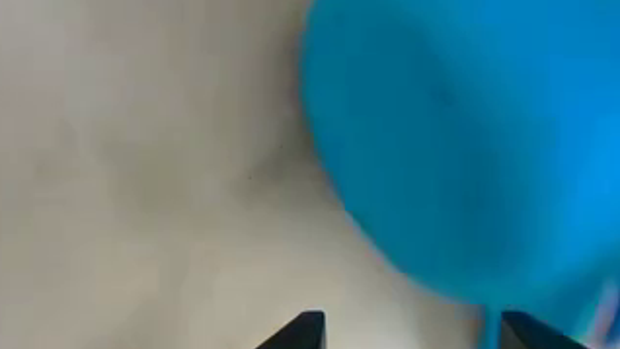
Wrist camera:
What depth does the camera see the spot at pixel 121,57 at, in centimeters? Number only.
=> 13.3
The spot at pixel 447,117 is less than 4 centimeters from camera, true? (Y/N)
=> N
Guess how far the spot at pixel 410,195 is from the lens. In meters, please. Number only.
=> 0.122
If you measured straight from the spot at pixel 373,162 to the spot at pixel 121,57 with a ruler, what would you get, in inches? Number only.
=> 2.2
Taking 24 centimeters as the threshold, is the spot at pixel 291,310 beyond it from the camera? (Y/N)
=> N
